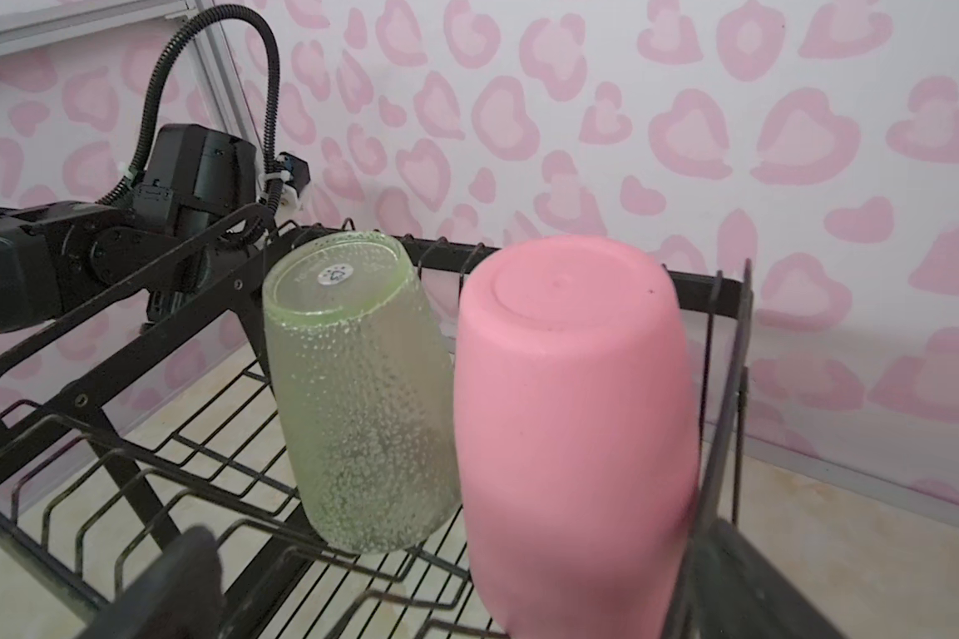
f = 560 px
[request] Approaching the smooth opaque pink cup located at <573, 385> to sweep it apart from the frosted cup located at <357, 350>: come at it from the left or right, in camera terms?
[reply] Left
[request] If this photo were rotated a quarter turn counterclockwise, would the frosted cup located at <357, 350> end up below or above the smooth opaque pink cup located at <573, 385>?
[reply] Below
